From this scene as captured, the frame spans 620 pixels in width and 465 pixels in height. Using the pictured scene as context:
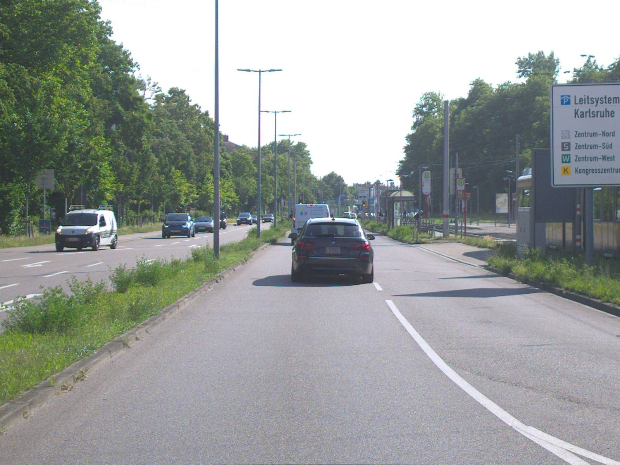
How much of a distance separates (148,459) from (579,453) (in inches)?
108

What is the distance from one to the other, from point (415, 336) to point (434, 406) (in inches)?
251

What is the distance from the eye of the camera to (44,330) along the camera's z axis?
1525 centimetres

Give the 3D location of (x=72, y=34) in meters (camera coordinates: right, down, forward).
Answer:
(-12.93, -10.68, 72.21)

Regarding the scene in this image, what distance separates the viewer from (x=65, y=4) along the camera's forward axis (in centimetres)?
7189

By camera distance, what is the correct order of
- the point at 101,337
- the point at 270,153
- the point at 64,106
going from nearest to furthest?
the point at 101,337 < the point at 270,153 < the point at 64,106

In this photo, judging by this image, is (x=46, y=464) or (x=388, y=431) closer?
(x=46, y=464)

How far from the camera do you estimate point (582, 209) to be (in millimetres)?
36574

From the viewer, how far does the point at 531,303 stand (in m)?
23.7

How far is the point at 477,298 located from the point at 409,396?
1386 centimetres

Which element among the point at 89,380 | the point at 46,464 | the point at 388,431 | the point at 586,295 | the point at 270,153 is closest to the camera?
the point at 46,464

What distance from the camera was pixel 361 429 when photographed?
9440mm

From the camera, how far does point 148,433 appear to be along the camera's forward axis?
919cm

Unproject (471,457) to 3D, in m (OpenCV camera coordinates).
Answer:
(1.02, 1.41, 8.38)

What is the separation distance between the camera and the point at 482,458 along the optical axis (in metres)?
8.32

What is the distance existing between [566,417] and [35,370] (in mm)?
4573

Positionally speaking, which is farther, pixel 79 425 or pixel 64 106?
pixel 64 106

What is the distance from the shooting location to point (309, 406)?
34.9 ft

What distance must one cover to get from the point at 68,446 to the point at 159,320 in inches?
373

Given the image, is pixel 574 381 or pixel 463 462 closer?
pixel 463 462

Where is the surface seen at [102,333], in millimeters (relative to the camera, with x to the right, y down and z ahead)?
(-2341, 1129, 15022)

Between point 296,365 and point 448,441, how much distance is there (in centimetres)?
461

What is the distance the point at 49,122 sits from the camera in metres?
65.0
